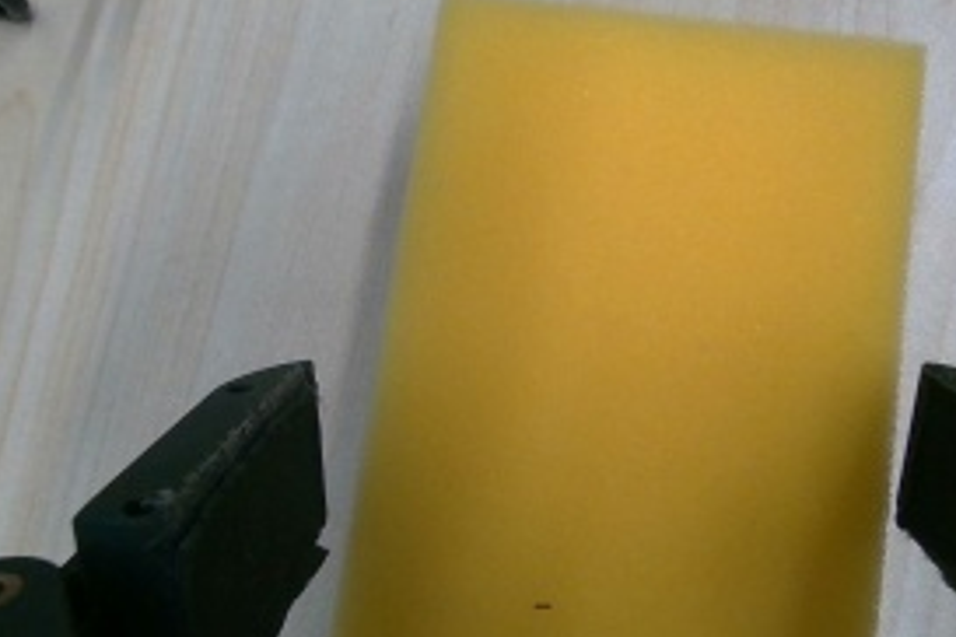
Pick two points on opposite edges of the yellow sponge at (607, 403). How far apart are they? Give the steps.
Physical size ≈ 6.6 cm
Endpoints: (380, 383), (886, 428)
Apparent size = sqrt((886 - 380)^2 + (428 - 383)^2) = 508 px
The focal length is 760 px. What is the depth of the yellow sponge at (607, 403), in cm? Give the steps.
Distance = focal length * physical size / apparent size = 760 * 6.6 / 508 = 9.9 cm
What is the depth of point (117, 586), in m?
0.06
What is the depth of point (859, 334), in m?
0.10
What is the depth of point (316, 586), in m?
0.13
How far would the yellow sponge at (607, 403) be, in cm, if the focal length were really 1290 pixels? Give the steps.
Distance = focal length * physical size / apparent size = 1290 * 6.6 / 508 = 16.8 cm
